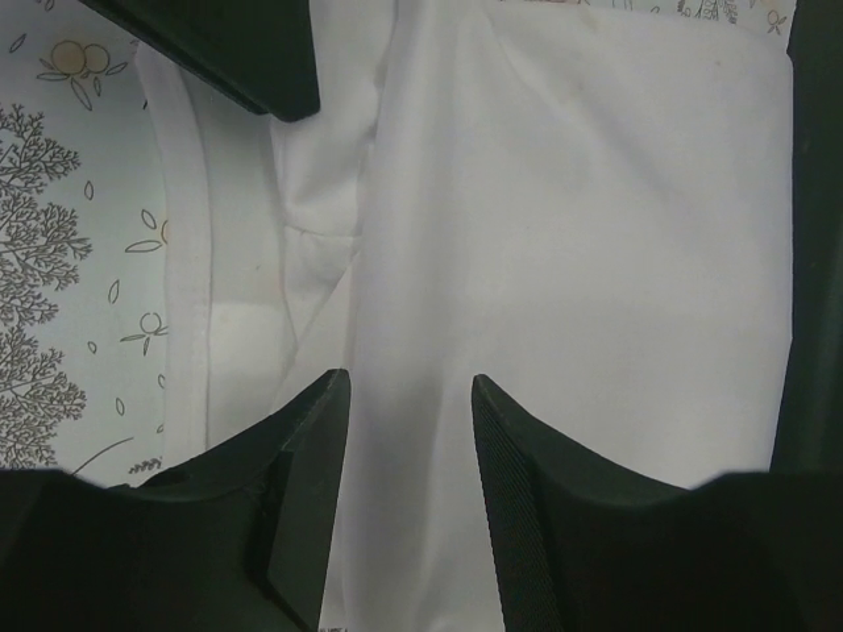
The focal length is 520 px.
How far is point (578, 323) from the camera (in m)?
0.183
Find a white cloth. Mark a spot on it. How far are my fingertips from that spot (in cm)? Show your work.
Where the fingertips would meet: pixel (406, 383), depth ≈ 14.9 cm
White cloth: pixel (577, 203), depth ≈ 18.3 cm
Ahead = object depth − fingertip depth = 18.3 − 14.9 = 3.4 cm
Right of the fingertips ≈ 6.0 cm
Down from the fingertips ≈ -6.0 cm
Distance = √(ahead² + right² + down²) = √(3.4² + 6.0² + (-6.0)²) = 9.1 cm
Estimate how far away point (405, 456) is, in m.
0.177
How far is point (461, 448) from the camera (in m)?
0.180
